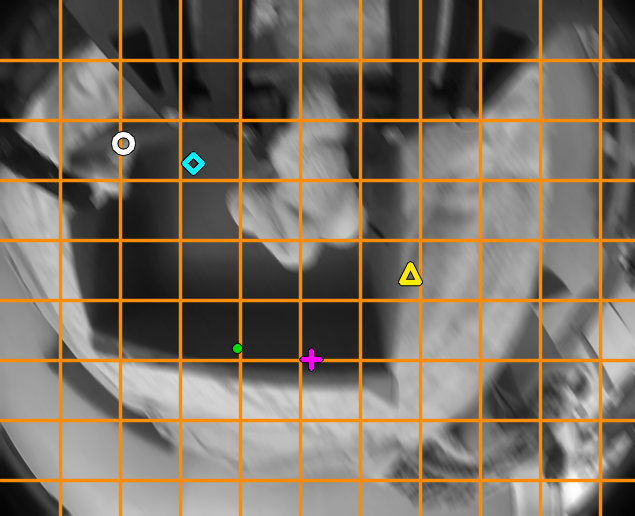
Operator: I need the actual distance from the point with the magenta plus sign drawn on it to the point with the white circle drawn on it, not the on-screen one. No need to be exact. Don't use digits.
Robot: Two hundred ten millimetres
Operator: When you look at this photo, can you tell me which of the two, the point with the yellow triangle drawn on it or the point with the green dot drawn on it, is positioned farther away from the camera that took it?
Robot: The point with the yellow triangle drawn on it
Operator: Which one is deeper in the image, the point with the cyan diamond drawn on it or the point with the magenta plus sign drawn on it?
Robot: The point with the cyan diamond drawn on it
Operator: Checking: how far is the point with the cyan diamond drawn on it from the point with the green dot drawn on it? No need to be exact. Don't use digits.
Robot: One hundred eighty-one millimetres
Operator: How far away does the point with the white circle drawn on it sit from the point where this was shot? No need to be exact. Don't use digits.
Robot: One hundred twenty-four millimetres
